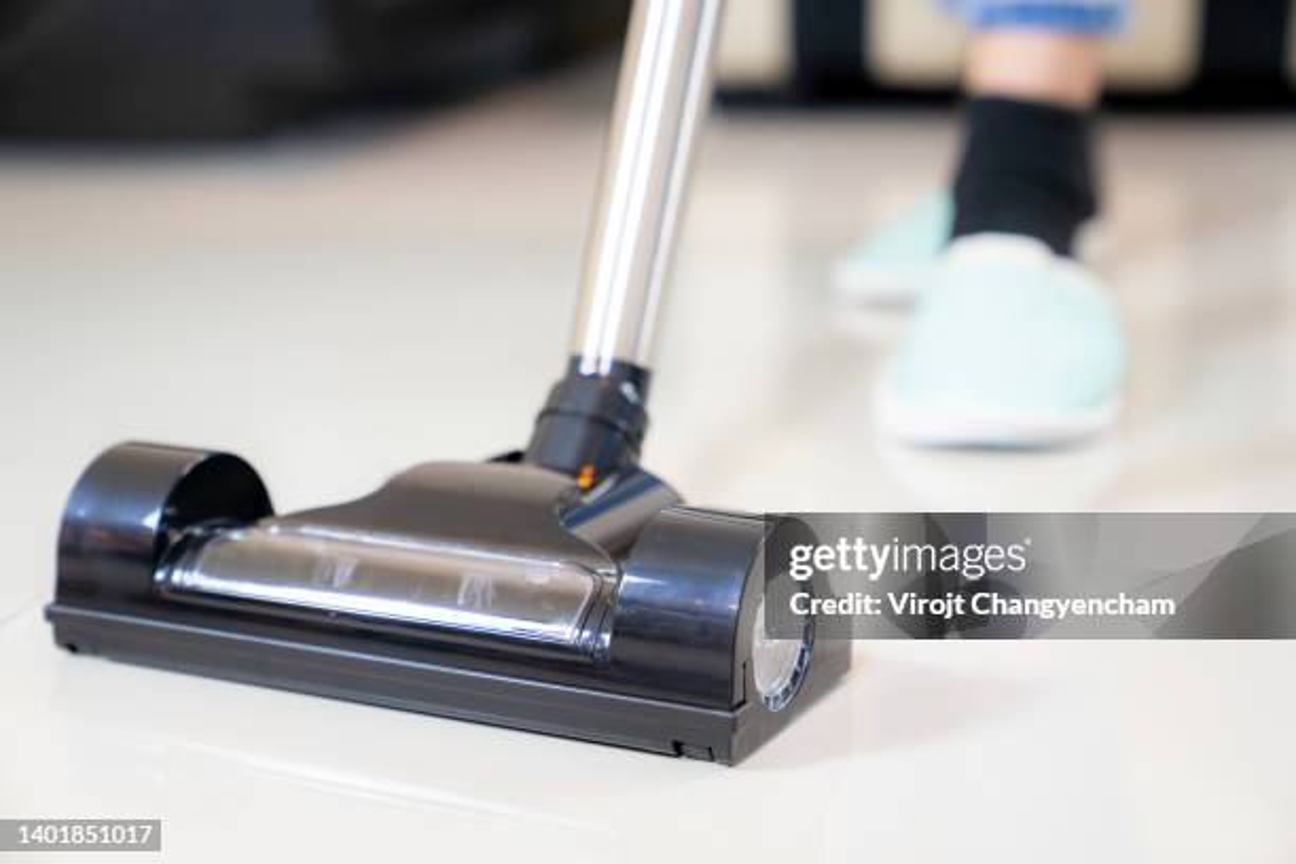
The larger object between the black plastic housing and the transparent plastic panel turns out to be the black plastic housing.
Taking depth into account, the light blue sneaker at (1006,352) and the transparent plastic panel at (390,579) are 34.3 cm apart.
The black ankle sock has a width of 7.9 cm.
Between the black ankle sock and the black plastic housing, the more distant from the lens is the black ankle sock.
Edge to edge, the light blue sneaker at (1006,352) spans 8.9 cm.
